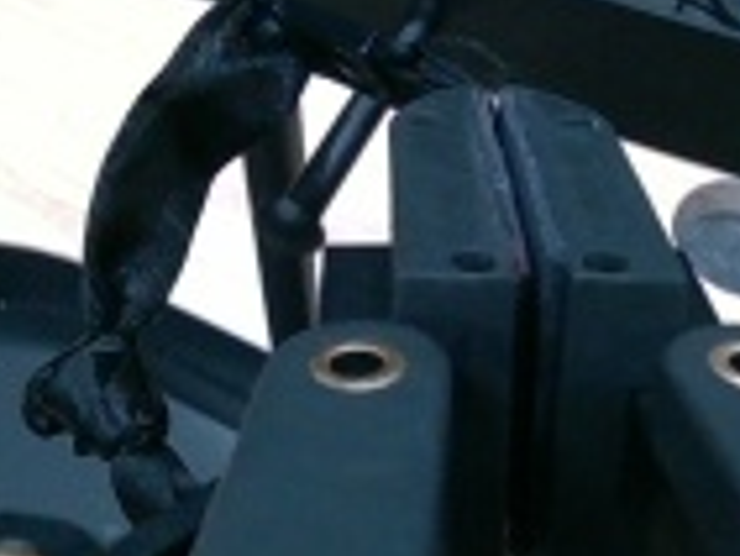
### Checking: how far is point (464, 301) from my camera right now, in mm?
82 mm

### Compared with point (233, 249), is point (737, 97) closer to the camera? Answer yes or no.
Yes

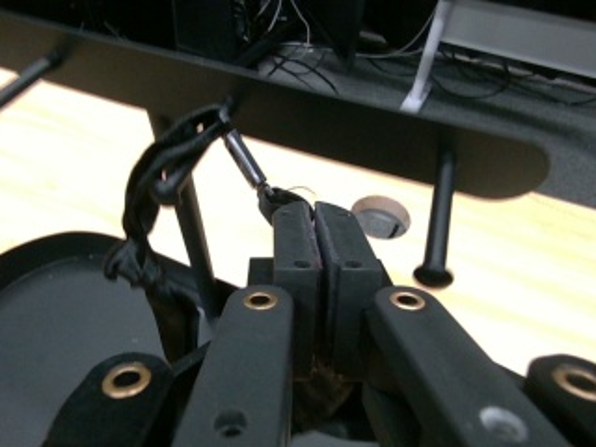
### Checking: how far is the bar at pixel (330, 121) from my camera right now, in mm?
118 mm

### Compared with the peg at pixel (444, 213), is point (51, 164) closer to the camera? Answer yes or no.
No

